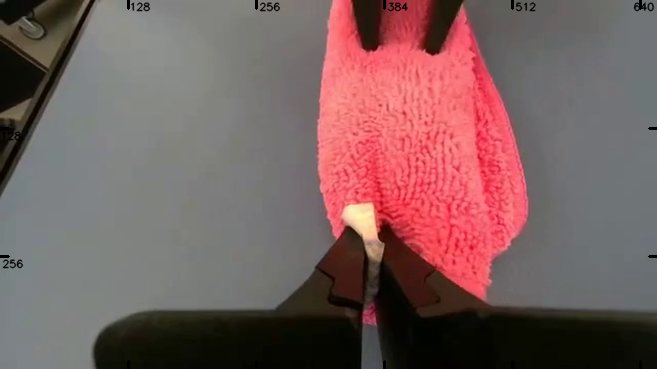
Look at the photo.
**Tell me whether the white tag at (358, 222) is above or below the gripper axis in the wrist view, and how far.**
Should be 9 millimetres up.

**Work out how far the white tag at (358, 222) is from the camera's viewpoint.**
103 millimetres or so.

